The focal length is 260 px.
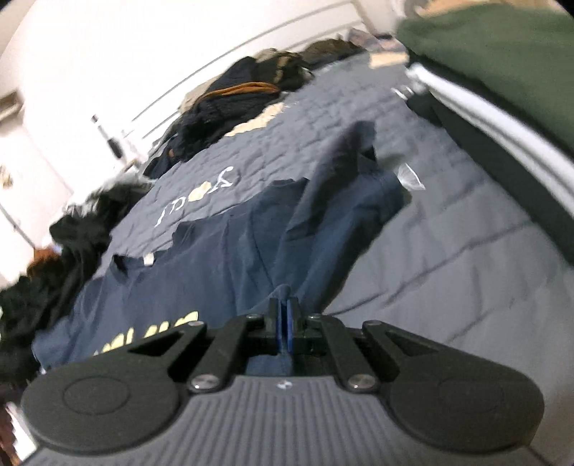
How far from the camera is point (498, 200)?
17.7 centimetres

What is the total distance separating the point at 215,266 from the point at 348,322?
0.185 m

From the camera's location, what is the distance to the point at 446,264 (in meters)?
0.166

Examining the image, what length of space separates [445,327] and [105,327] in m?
0.441

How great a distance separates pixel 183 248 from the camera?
38.1 cm

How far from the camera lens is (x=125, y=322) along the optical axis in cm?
31.3

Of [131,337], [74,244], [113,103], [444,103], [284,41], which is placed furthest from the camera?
[113,103]

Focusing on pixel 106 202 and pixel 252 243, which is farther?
pixel 106 202

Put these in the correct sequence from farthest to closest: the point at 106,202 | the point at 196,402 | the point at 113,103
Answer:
the point at 113,103 > the point at 106,202 > the point at 196,402

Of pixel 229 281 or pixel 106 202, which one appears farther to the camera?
pixel 106 202

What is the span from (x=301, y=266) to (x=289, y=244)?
0.028 m

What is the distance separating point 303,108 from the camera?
2.030ft

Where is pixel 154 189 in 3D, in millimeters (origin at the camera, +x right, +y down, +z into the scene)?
(-432, -169, 803)

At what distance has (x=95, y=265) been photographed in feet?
1.840

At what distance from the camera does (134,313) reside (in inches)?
12.54

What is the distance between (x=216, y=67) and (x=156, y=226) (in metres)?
1.410

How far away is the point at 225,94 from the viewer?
0.819m

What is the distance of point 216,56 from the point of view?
1.374m

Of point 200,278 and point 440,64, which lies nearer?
point 440,64

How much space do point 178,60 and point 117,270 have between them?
1.628 metres

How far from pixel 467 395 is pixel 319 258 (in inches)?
7.16

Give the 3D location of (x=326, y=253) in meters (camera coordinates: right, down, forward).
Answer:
(0.035, 0.011, 0.221)

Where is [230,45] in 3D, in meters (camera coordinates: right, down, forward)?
(-0.339, -1.229, 1.331)
